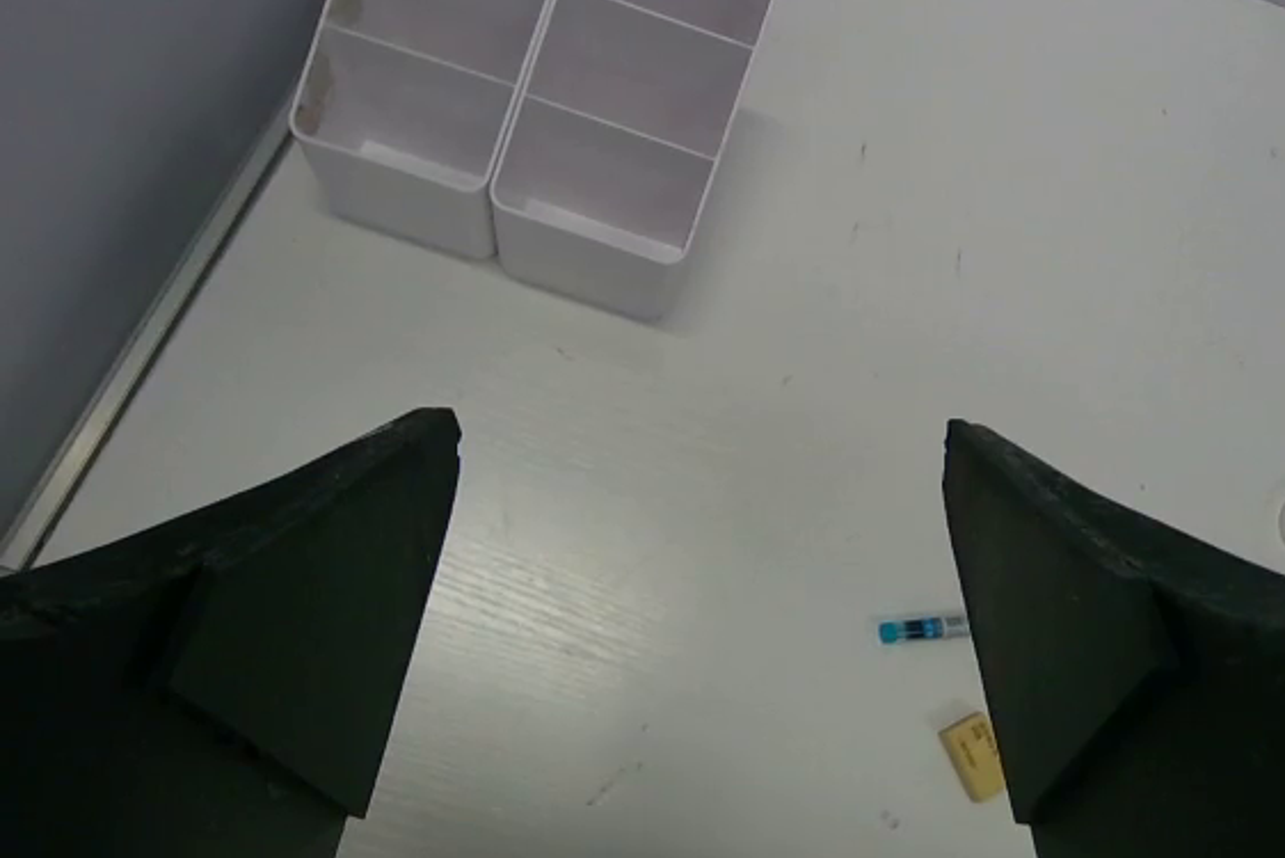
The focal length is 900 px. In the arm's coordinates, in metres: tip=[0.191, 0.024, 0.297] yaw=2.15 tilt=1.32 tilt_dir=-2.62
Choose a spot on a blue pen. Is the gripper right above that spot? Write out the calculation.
Blue pen: at (943, 625)
Where the gripper would land: (592, 634)
Error right in the image ≈ 0.169 m
Error up in the image ≈ 0.008 m
Image right, in the arm's axes = (cos(yaw), sin(yaw)) = (cos(2.15), sin(2.15)) = (-0.547, 0.837)
Image up, in the arm's axes = (-sin(yaw), cos(yaw)) = (-0.837, -0.547)
Move = error right × image right + error up × image up = 0.169 × (-0.547, 0.837) + 0.008 × (-0.837, -0.547) = (-0.099, 0.137) m
Goal = tip + move = (0.191, 0.024) + (-0.099, 0.137) = (0.092, 0.161) m
Length of the move = √((-0.099)² + 0.137²) = 0.169 m
Lined up (within 0.02 m)? 0.169 ≥ 0.02, so no
